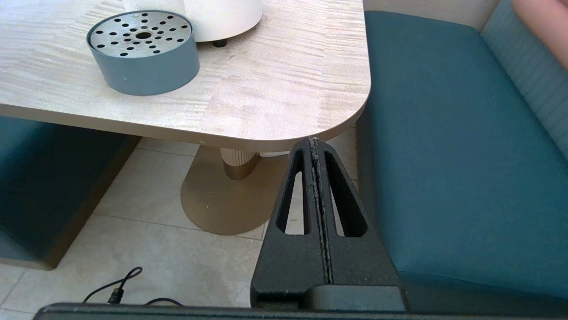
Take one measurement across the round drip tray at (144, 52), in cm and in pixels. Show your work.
Real size: about 11.8 cm
Edges: (97, 62), (194, 42)
Apparent size = sqrt((194 - 97)^2 + (62 - 42)^2) = 99 px
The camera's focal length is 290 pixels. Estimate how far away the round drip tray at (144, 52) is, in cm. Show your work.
Depth = focal length * real size / apparent size = 290 * 11.8 / 99 = 34.6 cm
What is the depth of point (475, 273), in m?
0.494
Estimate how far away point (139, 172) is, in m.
1.074
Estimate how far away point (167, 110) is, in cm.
36.6
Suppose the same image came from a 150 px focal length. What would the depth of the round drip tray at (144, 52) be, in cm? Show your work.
Depth = focal length * real size / apparent size = 150 * 11.8 / 99 = 17.9 cm
